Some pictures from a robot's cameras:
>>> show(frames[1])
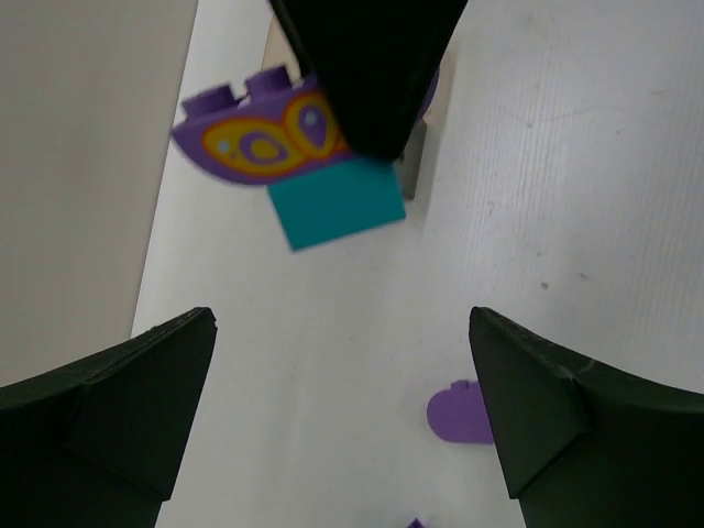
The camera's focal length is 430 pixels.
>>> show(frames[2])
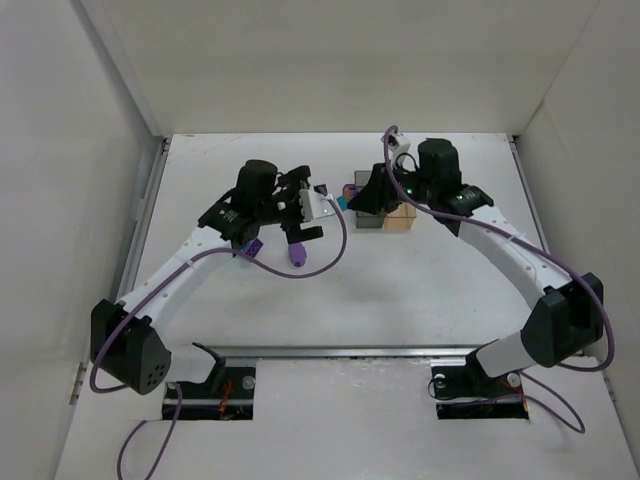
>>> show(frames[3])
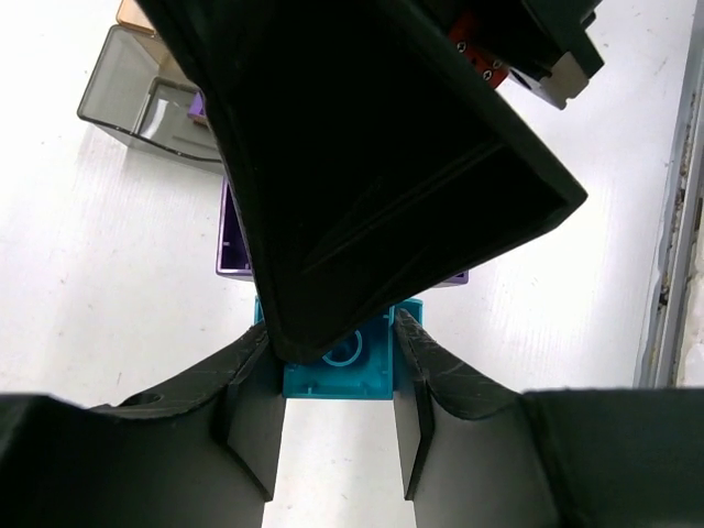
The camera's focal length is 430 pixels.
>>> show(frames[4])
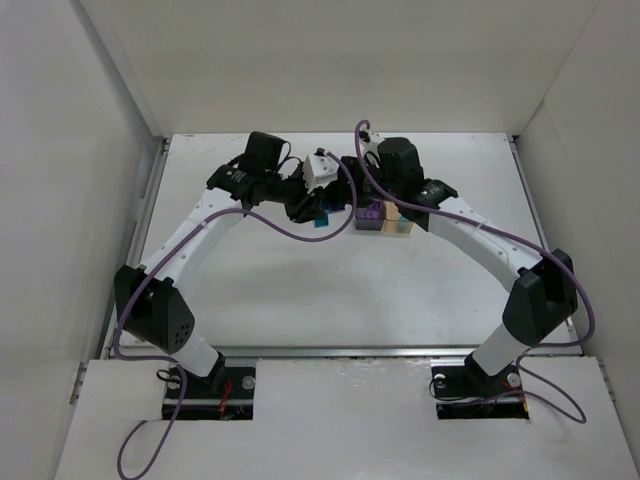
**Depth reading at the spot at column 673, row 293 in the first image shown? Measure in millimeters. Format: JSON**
{"value_mm": 285}

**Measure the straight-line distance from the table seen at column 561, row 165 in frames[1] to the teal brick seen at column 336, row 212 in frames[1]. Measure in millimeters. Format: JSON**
{"value_mm": 281}

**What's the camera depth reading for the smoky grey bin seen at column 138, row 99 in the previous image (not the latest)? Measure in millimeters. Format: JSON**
{"value_mm": 373}

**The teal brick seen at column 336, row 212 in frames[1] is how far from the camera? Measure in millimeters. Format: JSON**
{"value_mm": 111}

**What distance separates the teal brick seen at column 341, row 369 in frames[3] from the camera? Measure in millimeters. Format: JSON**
{"value_mm": 126}

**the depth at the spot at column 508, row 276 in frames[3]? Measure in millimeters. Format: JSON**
{"value_mm": 368}

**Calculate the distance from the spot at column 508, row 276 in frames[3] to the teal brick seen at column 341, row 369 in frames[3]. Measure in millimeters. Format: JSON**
{"value_mm": 278}

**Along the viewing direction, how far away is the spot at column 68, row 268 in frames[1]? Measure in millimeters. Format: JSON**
{"value_mm": 497}

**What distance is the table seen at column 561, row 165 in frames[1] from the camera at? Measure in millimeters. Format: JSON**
{"value_mm": 329}

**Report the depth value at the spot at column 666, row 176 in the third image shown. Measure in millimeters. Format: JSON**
{"value_mm": 376}

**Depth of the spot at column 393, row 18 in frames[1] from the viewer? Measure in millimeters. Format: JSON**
{"value_mm": 82}

